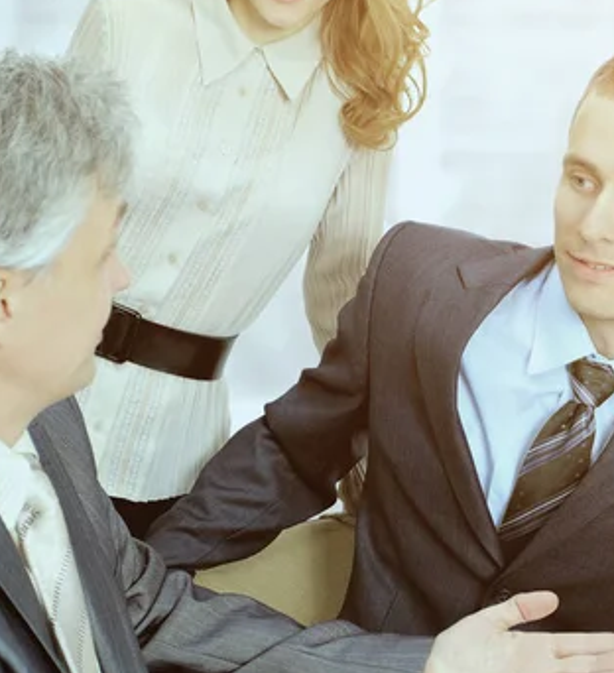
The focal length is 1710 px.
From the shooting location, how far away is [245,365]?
403 cm

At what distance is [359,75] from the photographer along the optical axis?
256 cm

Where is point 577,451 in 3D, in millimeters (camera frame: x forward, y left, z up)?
(2005, -320, -136)

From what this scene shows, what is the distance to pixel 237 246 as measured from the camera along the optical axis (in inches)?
100

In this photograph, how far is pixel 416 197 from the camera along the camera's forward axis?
3.95m

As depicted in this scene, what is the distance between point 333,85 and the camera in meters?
2.57

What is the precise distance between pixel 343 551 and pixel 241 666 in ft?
1.33

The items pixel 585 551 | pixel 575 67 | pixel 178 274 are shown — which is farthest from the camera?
pixel 575 67

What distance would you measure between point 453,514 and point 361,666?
1.41 feet

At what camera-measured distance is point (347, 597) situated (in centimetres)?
210

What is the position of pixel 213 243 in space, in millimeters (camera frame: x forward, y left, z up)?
(2532, 137, 137)

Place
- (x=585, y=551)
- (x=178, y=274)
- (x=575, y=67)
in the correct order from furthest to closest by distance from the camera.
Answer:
(x=575, y=67), (x=178, y=274), (x=585, y=551)

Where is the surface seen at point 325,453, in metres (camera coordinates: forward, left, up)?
(2.21, -0.02, -0.15)

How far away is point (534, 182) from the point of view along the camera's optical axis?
3.95 meters

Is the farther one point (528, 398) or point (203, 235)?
point (203, 235)

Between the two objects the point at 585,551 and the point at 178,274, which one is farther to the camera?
the point at 178,274

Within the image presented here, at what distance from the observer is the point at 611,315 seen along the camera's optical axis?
1.98 meters

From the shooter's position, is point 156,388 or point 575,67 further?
point 575,67

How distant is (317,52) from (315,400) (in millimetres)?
637

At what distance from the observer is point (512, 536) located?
2031mm

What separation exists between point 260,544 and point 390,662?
1.81 feet

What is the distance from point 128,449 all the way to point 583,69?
5.93 feet

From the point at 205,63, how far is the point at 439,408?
723 mm
